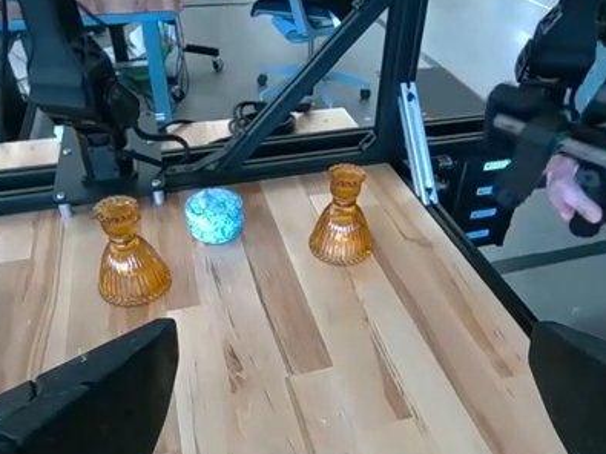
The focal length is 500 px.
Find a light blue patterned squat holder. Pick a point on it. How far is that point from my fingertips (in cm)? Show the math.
Where the fingertips would meet: pixel (357, 353), depth ≈ 11.0 cm
Light blue patterned squat holder: pixel (214, 206), depth ≈ 53.4 cm
Forward = object depth - fingertip depth = 53.4 - 11.0 = 42.4 cm
Right of the fingertips ≈ -11.5 cm
Down from the fingertips ≈ -8.3 cm
Total distance = sqrt(forward^2 + right^2 + down^2) = sqrt(42.4^2 + (-11.5)^2 + (-8.3)^2) = 44.7 cm
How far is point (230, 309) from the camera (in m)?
0.479
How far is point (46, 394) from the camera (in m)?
0.070
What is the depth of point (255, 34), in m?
3.627
